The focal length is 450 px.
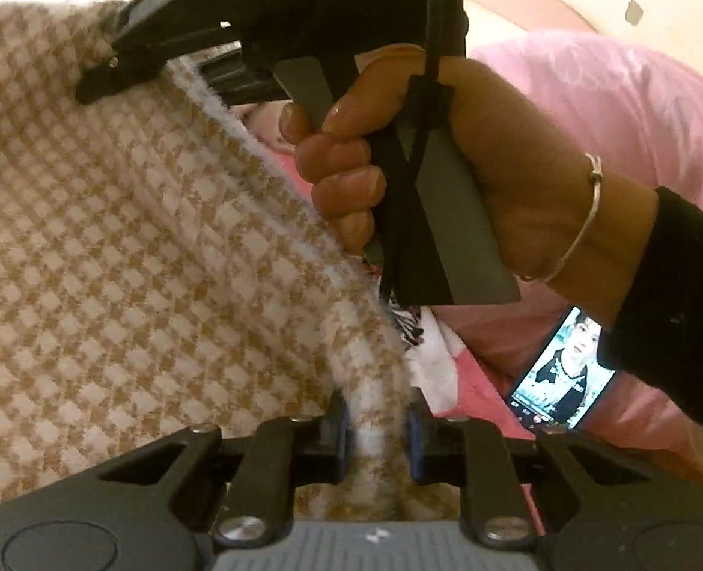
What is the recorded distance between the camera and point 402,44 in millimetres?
128

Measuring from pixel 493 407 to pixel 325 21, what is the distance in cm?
30.7

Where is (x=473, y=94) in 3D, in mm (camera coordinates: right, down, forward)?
(39, -62, 130)

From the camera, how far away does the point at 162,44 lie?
0.443 feet

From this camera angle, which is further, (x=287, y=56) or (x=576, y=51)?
(x=576, y=51)

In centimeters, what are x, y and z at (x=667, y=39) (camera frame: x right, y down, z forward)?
(92.0, -73.4, 91.3)

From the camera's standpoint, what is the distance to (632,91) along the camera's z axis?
26.7 centimetres

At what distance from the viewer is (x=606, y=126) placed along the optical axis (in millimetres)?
284

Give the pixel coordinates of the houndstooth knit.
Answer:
(71, 217)

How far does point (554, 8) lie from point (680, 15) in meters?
0.417

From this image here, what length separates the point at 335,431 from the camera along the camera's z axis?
9.8 cm

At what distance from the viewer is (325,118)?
146 millimetres

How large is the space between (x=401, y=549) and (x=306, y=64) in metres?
0.140

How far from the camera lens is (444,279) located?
0.541ft

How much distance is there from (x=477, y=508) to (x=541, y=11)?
4.468 feet

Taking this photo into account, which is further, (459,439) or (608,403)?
(608,403)

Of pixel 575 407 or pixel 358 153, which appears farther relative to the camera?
pixel 575 407

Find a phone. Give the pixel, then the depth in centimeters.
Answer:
(563, 374), 34.5 centimeters

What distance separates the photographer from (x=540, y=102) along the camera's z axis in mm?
309
